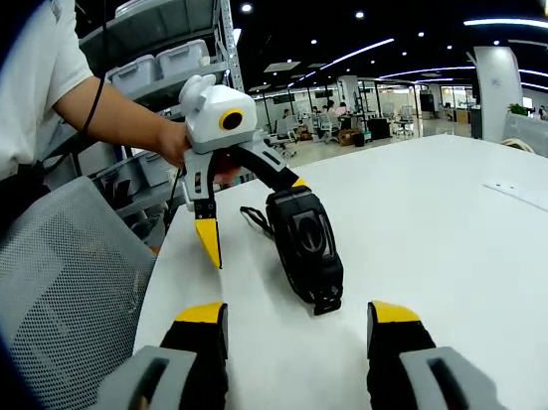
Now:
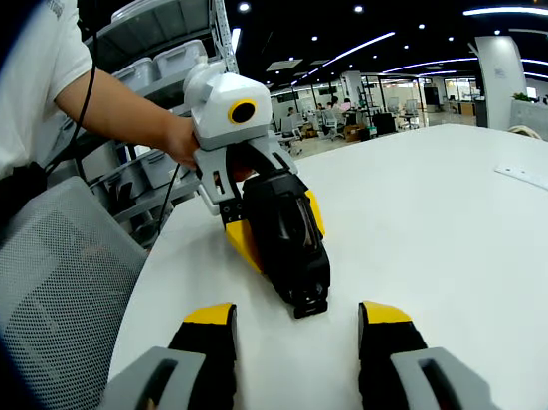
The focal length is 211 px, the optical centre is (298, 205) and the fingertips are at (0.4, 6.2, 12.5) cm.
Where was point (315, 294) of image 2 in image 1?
[331, 295]
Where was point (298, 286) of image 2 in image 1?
[316, 287]
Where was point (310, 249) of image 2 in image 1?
[328, 256]
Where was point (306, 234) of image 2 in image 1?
[326, 244]
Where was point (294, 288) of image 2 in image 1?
[312, 289]
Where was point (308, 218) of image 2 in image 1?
[328, 231]
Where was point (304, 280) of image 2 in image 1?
[322, 282]
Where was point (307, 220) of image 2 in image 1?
[327, 232]
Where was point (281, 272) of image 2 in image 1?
[304, 276]
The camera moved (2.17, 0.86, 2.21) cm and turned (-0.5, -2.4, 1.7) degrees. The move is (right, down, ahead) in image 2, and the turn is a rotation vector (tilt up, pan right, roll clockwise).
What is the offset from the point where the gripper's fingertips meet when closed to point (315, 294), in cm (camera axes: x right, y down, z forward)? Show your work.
Match in image 1: (331, 295)
Lens distortion: small
Without the rotation = (331, 295) rotated by (0.5, 2.4, -1.7) degrees = (343, 292)
Disparity in x = 343 - 315 = 28 px
Pixels from centre = 343 - 298 = 45 px
Depth = (focal length * move right - pixels from centre * move ahead) / disparity = (211 * 2.17 - 45 * 2.21) / 28 = (457.87 - 99.45) / 28 = 358.42 / 28 = 12.8 cm
Right of the camera: about 1.1 cm
Down from the camera: about 5.8 cm
Offset = (right, down, depth) - fingertips = (1.1, 5.8, 12.8) - (0.4, 6.2, 12.5) = (0.7, -0.4, 0.3) cm
Would closing now pinch that exact spot? yes
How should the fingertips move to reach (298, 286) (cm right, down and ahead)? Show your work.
Match in image 1: (316, 287)
Lens distortion: small
Without the rotation = (316, 287) rotated by (0.5, 2.4, -1.7) degrees = (327, 285)
Disparity in x = 327 - 298 = 29 px
Pixels from centre = 327 - 298 = 29 px
Depth = (focal length * move right - pixels from centre * move ahead) / disparity = (211 * 2.17 - 29 * 2.21) / 29 = (457.87 - 64.09) / 29 = 393.78 / 29 = 13.6 cm
Right of the camera: about 0.0 cm
Down from the camera: about 5.5 cm
Offset = (right, down, depth) - fingertips = (0.0, 5.5, 13.6) - (0.4, 6.2, 12.5) = (-0.4, -0.7, 1.1) cm
Would closing now pinch that exact spot? maybe
